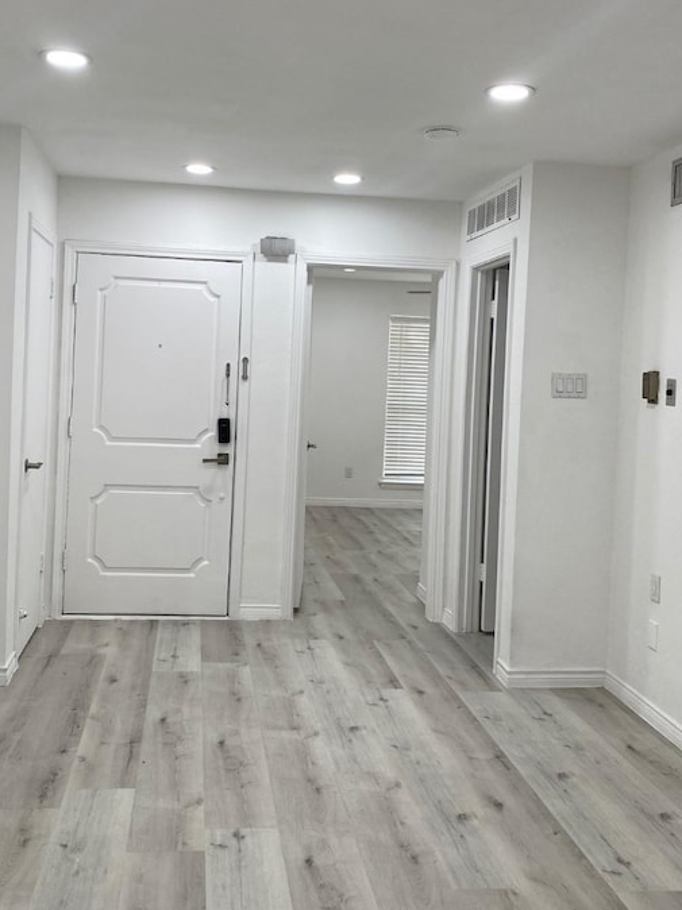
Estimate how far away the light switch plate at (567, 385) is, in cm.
434.8
